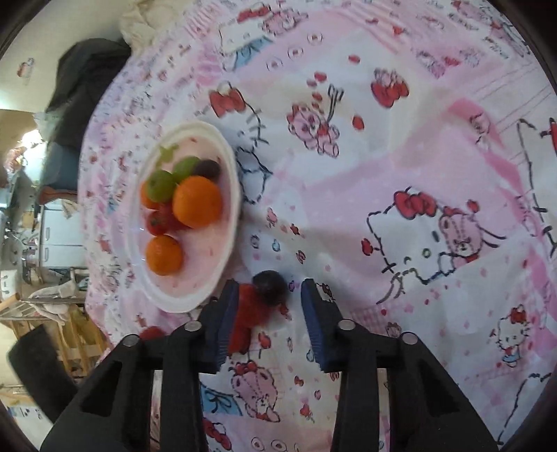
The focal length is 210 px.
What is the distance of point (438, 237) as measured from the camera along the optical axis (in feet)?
0.273

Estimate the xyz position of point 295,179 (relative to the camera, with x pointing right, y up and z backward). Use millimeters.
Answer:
(17, 35, -143)

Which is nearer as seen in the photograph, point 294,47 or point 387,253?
point 387,253

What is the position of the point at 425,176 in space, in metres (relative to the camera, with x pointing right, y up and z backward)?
(0.085, 0.030, -0.092)

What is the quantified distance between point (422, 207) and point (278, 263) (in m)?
0.102

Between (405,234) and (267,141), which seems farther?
(267,141)

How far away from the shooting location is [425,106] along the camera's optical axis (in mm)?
86

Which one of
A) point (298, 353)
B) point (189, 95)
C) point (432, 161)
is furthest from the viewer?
point (189, 95)

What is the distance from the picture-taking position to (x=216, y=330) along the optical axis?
79 millimetres

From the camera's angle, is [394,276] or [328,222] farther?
[328,222]

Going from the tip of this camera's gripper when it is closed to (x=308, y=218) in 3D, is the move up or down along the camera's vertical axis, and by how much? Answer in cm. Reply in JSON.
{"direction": "up", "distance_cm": 4.4}

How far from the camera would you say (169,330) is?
218mm

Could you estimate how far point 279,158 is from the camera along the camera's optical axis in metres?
0.153

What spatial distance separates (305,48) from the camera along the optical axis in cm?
12.8

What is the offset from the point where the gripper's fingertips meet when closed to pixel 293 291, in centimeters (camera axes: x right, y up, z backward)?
(1.5, -0.5, -1.3)

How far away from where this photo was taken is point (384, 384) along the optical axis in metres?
0.087

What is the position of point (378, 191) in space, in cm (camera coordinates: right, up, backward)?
(6.2, 2.3, -10.9)

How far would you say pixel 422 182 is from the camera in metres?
0.093

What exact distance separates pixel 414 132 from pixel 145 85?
48.3 cm

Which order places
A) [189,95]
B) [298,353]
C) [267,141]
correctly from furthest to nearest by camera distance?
[189,95]
[267,141]
[298,353]

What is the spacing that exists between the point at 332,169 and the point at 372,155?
0.028m

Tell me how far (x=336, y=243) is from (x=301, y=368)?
9.1cm

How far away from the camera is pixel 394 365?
60 mm

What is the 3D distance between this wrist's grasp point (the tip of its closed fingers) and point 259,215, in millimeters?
53

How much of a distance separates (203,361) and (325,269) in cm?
8.5

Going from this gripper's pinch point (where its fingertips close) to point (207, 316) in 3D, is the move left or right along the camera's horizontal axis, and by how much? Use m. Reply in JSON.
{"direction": "left", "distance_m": 0.029}

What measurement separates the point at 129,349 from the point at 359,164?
152 millimetres
